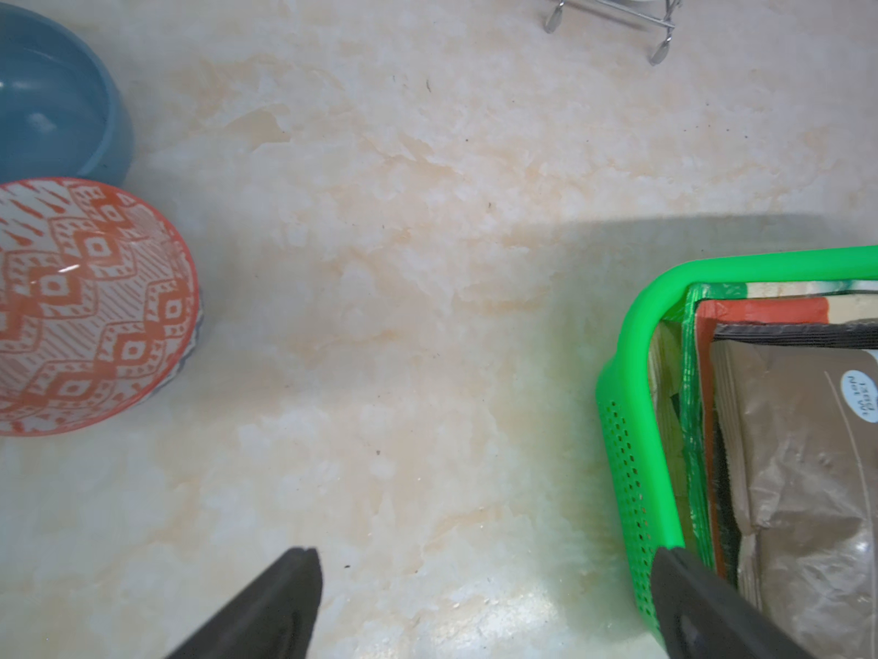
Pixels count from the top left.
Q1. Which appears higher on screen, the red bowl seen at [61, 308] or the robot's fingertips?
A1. The red bowl seen at [61, 308]

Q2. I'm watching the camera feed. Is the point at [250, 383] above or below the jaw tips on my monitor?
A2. Above

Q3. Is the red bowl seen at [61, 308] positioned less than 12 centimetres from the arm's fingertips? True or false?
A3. False

